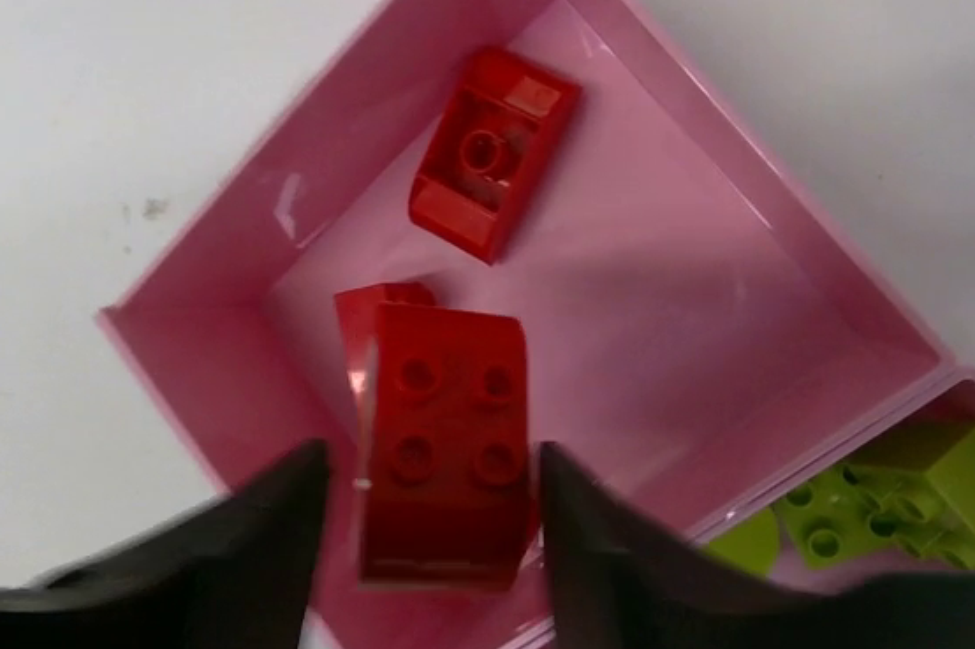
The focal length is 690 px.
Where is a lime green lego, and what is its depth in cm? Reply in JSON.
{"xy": [937, 473], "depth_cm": 15.5}
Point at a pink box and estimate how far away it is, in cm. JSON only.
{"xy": [717, 347], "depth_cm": 21.8}
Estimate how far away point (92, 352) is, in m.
0.30
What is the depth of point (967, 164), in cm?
19.4
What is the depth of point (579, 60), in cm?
21.9
